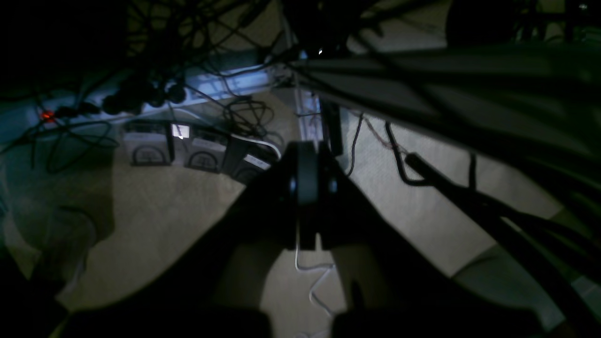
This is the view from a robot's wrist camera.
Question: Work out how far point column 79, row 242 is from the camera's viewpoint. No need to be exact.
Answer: Roughly 66 cm.

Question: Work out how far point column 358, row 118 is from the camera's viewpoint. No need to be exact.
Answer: Roughly 75 cm.

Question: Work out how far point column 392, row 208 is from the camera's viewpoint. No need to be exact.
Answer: Roughly 92 cm.

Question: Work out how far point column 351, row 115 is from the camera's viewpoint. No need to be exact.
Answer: Roughly 74 cm.

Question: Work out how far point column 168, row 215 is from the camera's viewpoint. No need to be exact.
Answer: Roughly 72 cm.

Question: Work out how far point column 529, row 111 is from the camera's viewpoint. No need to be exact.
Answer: Roughly 12 cm.

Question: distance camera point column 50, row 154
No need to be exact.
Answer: Roughly 60 cm.

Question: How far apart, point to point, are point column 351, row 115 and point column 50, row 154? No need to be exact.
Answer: Roughly 77 cm.

